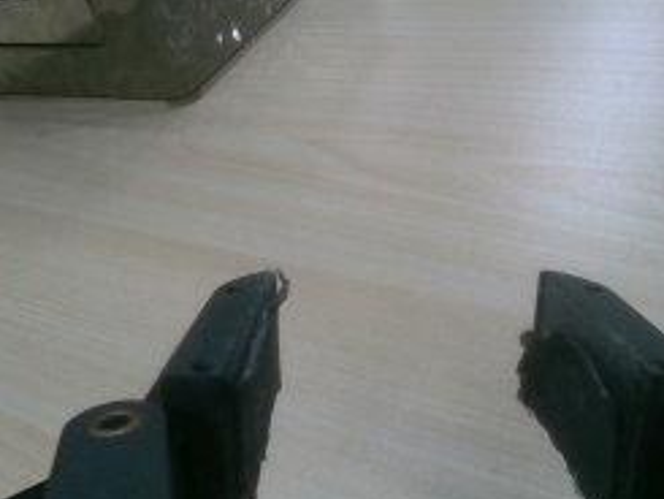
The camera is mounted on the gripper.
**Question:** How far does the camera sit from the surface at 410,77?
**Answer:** 30.7 cm

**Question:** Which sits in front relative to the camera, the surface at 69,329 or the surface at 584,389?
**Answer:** the surface at 584,389

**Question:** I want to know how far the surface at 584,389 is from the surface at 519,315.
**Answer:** 10.1 cm

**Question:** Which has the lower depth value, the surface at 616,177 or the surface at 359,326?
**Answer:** the surface at 359,326

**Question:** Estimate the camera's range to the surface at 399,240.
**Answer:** 21.5 cm

